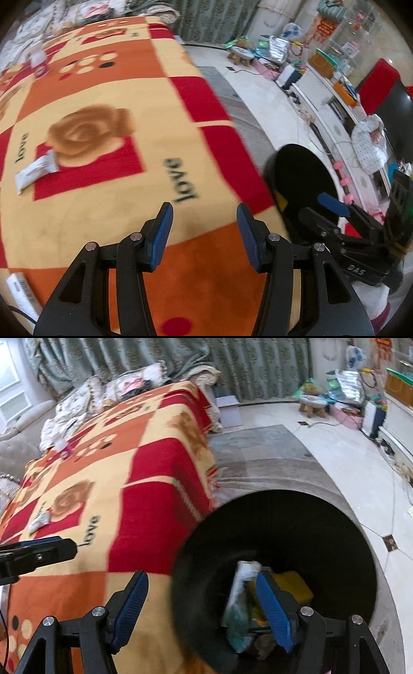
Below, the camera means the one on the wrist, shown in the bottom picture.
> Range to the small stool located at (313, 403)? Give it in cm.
About 124.8 centimeters.
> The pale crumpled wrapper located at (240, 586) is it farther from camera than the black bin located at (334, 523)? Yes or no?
Yes.
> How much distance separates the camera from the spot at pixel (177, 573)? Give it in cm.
Around 16.6 centimeters.
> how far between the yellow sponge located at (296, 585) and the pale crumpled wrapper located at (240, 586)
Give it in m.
About 0.092 meters.
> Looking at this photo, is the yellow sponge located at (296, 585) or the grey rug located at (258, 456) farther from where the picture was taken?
The grey rug, by depth.
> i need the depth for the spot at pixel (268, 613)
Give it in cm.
Its depth is about 8.2 centimeters.
